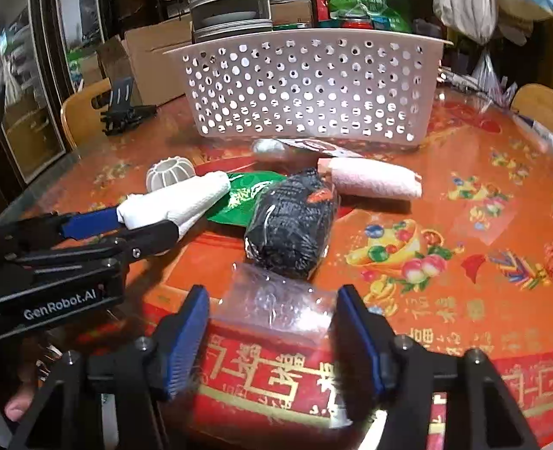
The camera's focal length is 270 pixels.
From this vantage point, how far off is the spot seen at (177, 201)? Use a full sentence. The spot seen at (177, 201) has a depth from the camera of 167 mm.
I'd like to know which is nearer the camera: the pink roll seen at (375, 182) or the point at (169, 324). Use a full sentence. Comparing the pink roll seen at (375, 182) and the point at (169, 324), the smaller distance from the camera belongs to the point at (169, 324).
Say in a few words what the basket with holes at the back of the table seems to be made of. Light-coloured plastic
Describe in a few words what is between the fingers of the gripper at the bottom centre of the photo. A clear, see-through object
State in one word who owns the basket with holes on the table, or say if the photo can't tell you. Unknown
